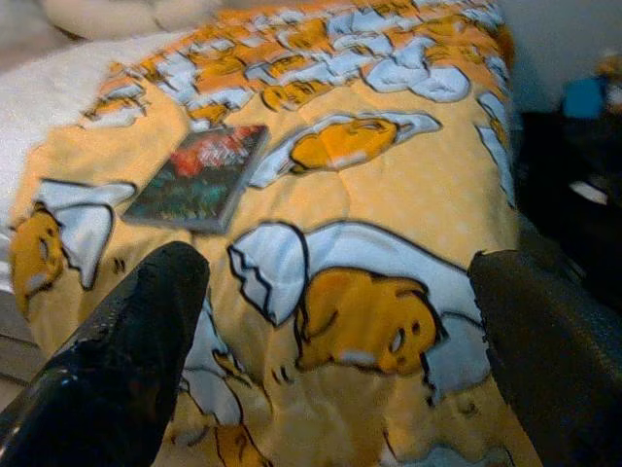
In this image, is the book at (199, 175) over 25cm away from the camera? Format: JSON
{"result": true}
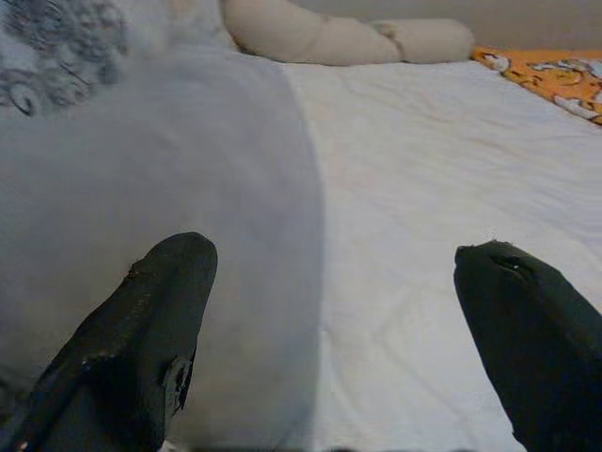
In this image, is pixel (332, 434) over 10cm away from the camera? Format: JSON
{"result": true}
